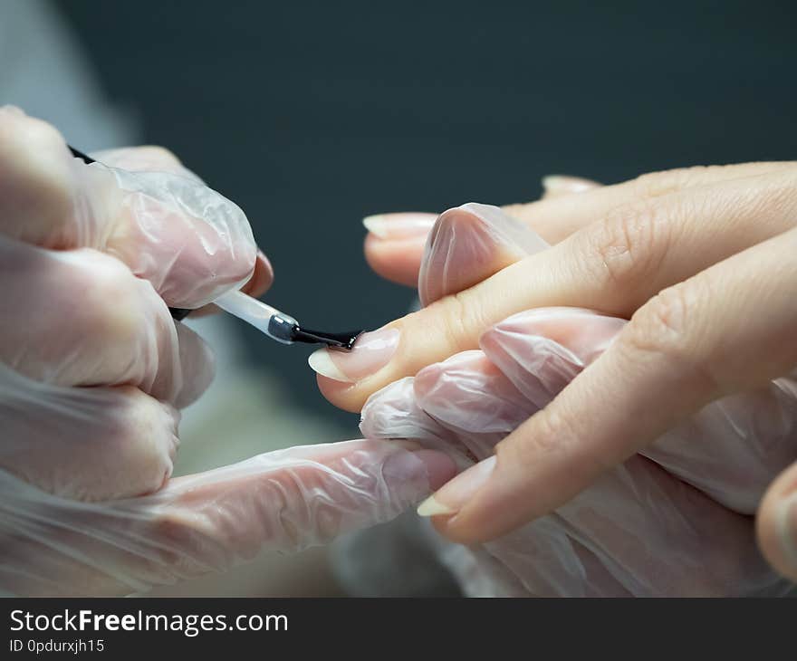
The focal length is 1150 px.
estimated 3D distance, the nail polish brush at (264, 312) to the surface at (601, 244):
6.1 centimetres
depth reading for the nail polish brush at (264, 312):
20.4 centimetres
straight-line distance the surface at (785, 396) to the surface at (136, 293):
10.8 centimetres
